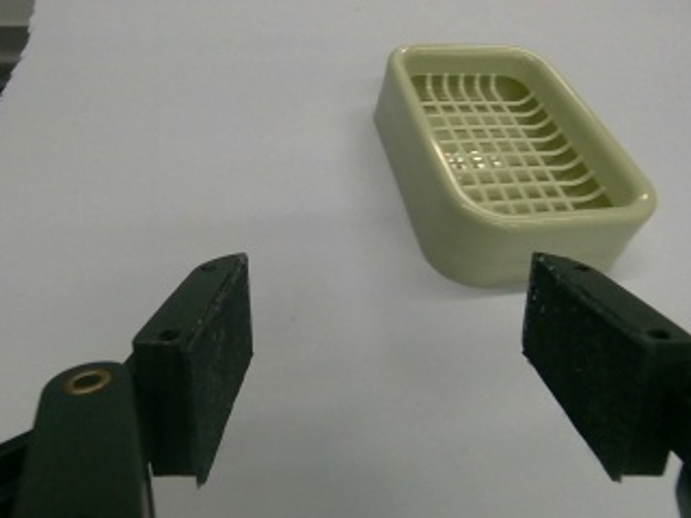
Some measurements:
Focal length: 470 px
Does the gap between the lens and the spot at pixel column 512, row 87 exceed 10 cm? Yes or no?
Yes

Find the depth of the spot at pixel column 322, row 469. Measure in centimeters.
About 14 cm

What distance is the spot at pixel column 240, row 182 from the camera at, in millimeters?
About 203 mm

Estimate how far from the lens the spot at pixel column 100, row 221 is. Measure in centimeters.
About 18 cm

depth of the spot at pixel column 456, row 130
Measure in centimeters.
About 22 cm

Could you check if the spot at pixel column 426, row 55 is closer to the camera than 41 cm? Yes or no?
Yes

